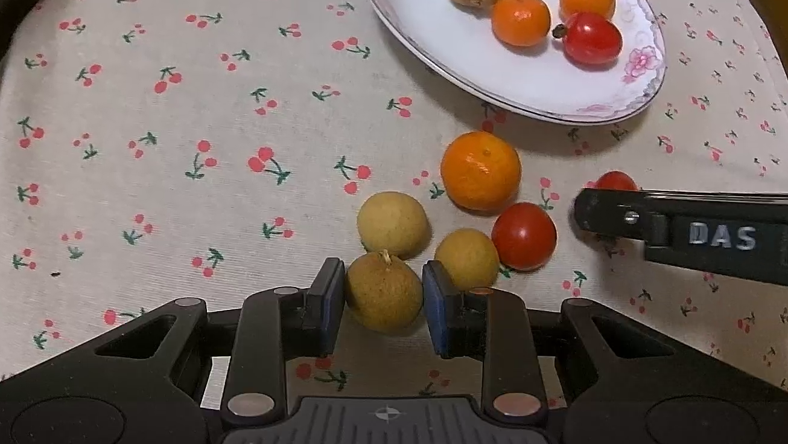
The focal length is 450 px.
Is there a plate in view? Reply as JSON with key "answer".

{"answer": "yes"}

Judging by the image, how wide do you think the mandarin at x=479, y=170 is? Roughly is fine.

Maybe 34 millimeters.

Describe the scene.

A black gripper is closed around or positioned at a small round brown fruit on a pale cloth with a cherry print. Other small brown, orange and red fruits lie nearby, and a white plate with pink flowers holds more fruit at the top. A black arm marked "DAS" reaches in from the right.

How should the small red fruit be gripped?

Gently, to avoid crushing it

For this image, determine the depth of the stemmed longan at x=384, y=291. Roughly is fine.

I'd say 144 millimeters.

